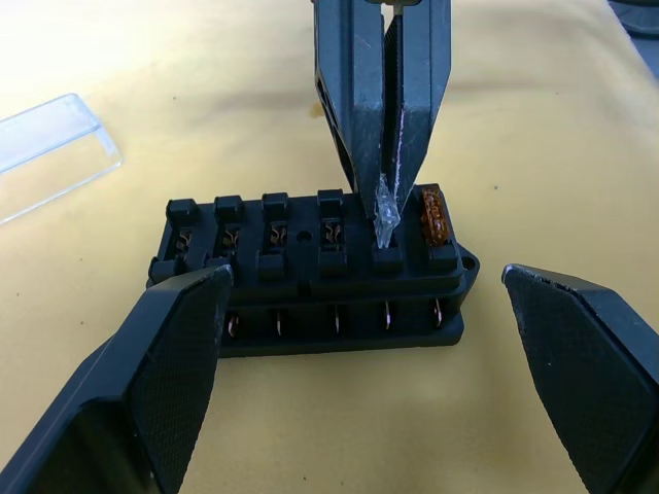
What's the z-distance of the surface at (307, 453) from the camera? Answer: 109 mm
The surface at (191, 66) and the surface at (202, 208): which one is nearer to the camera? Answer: The surface at (202, 208)
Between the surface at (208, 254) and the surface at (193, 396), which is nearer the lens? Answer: The surface at (193, 396)
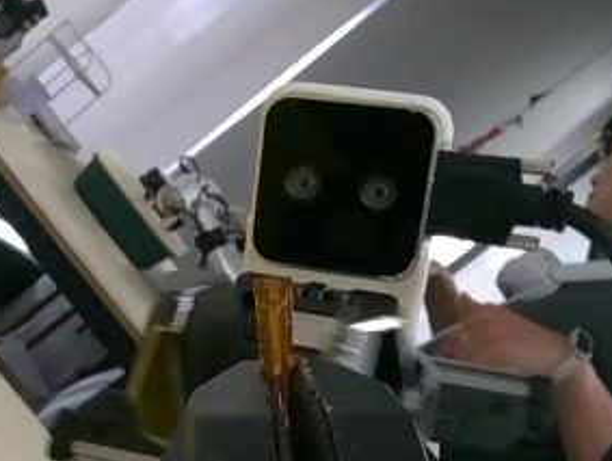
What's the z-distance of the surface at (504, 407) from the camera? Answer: 258 mm
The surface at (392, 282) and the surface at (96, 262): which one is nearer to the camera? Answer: The surface at (392, 282)
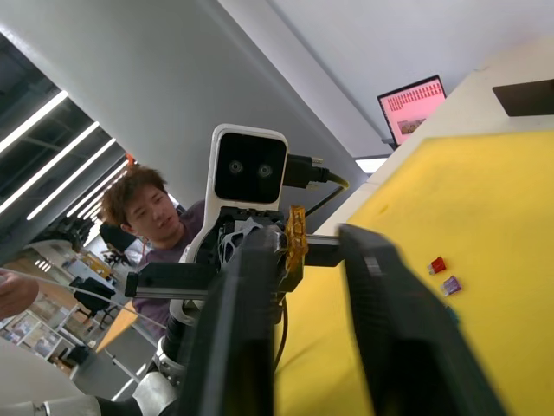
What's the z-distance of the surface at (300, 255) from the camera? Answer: 106 mm
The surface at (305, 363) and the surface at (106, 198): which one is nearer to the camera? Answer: The surface at (305, 363)
